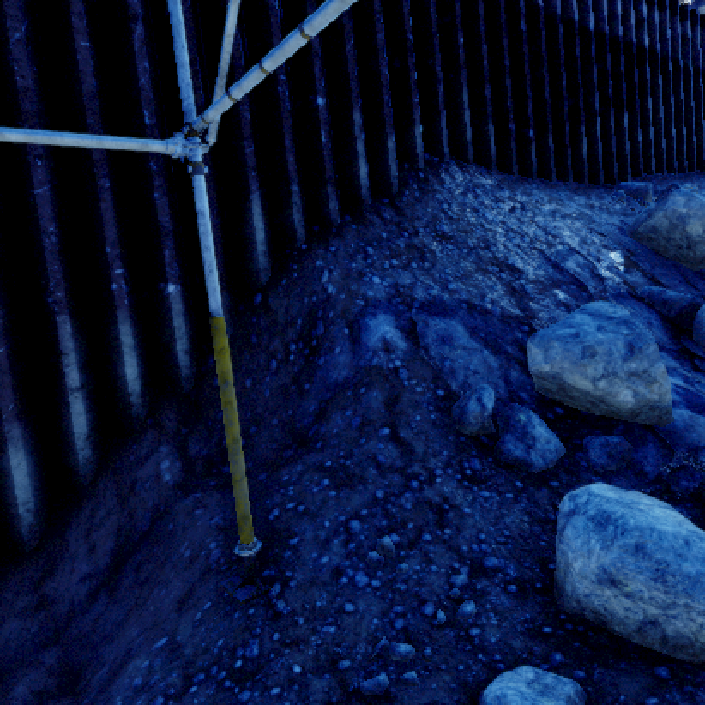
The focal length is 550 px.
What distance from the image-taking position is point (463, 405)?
4.45 metres

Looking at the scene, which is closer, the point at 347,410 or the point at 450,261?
the point at 347,410

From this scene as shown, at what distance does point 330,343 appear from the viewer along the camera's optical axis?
5.41 m

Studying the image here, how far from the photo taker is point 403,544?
355cm

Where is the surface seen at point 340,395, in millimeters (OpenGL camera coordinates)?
(-103, -388, -4927)

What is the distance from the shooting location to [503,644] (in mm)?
2767

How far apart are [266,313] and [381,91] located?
130 inches

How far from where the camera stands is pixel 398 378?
4896mm

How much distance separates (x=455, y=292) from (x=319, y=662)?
390cm

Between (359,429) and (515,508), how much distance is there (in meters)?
1.39

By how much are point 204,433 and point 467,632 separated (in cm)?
313

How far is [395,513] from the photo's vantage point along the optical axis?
148 inches

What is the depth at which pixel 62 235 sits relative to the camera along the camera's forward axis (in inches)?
191

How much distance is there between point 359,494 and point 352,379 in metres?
1.33

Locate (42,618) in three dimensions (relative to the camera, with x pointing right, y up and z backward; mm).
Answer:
(-2393, -2055, -4270)

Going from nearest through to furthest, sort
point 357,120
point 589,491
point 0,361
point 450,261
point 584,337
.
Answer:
point 589,491
point 584,337
point 0,361
point 450,261
point 357,120

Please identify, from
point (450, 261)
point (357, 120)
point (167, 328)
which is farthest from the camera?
point (357, 120)

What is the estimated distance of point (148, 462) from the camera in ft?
16.2

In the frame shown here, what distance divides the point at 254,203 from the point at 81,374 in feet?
8.01

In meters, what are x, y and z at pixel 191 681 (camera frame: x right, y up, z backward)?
(-0.87, -1.79, -2.99)

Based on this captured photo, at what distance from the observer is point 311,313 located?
225 inches

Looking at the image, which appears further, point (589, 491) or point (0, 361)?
point (0, 361)

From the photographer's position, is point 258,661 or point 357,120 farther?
point 357,120
